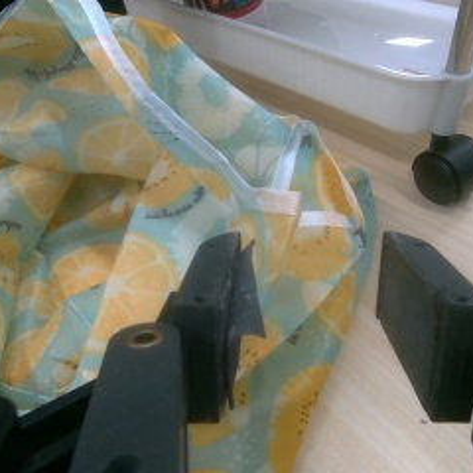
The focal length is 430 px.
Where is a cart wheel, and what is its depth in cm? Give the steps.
Pixel: (450, 168)
Opposite edges: (429, 197), (472, 140)
Size in the image = sqrt((472 - 429)**2 + (197 - 140)**2) = 71 px
True size ~ 3.8 cm
Distance from the camera = focal length * true size / size in the image = 430 * 3.8 / 71 = 23.0 cm
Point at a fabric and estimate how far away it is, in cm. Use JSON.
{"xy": [67, 152], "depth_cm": 22.9}
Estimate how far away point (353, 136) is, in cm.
31.2
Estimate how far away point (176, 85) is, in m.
0.210
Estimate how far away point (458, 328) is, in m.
0.071
